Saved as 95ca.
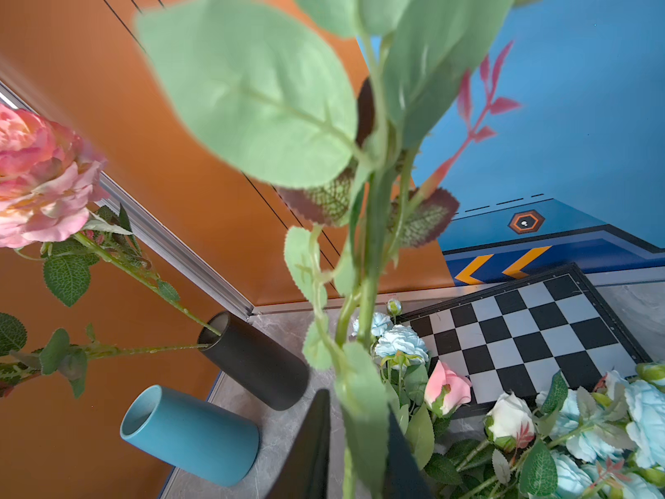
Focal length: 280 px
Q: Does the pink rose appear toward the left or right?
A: left
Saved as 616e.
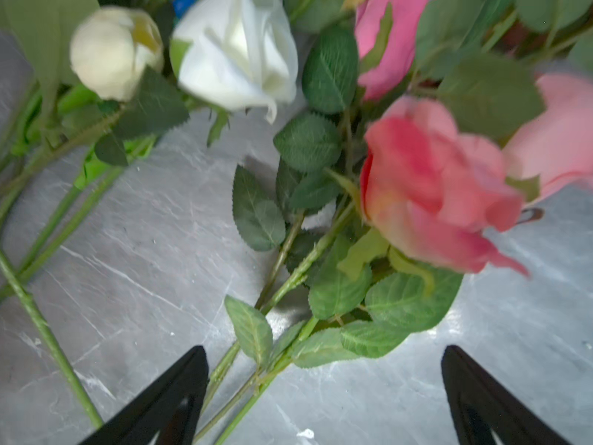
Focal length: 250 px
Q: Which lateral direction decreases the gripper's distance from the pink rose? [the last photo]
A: right
